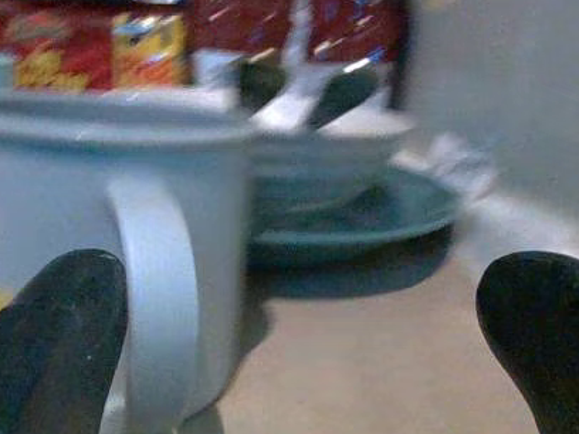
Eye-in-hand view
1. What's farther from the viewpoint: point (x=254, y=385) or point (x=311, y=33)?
point (x=311, y=33)
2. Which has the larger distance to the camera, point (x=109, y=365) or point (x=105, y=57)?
point (x=105, y=57)
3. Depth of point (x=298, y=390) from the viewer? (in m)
0.175
